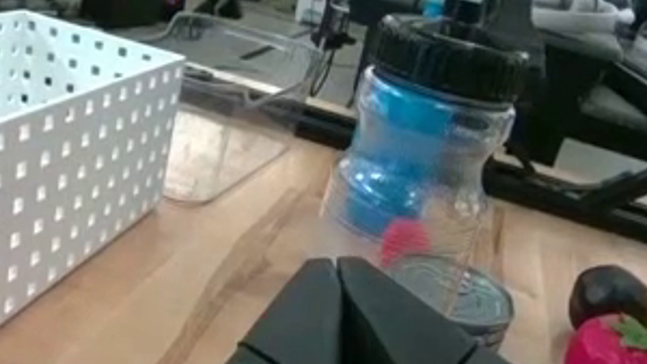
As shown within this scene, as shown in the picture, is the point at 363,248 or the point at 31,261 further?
the point at 31,261

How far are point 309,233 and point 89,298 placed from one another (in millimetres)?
205

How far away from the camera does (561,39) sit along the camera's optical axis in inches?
39.92

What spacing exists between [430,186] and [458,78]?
0.05 metres

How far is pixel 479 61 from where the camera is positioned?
0.923 feet

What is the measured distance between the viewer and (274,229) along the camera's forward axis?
0.56 metres

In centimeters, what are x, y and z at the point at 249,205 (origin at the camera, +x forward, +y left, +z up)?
(59.0, 6.4, -2.0)

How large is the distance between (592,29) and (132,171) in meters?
0.83

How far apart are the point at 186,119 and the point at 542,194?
0.38m

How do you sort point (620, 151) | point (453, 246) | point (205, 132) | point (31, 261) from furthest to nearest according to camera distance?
point (620, 151) > point (205, 132) > point (31, 261) > point (453, 246)

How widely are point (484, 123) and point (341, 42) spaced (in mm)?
956

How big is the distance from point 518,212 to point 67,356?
50.3 centimetres

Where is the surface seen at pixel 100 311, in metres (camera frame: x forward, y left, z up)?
(0.404, 0.132, -0.076)

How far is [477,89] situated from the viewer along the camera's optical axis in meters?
0.28

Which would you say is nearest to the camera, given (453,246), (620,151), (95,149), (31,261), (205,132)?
(453,246)

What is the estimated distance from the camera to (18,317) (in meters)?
0.38

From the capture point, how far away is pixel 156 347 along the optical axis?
15.20 inches

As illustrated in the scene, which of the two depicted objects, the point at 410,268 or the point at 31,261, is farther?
the point at 31,261

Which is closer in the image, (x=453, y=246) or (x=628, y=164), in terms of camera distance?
(x=453, y=246)

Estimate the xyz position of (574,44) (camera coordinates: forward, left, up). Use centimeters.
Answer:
(101.7, -35.6, 19.8)

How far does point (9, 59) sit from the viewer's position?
0.52 metres

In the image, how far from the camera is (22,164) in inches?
13.33

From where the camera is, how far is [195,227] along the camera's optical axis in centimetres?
52.9
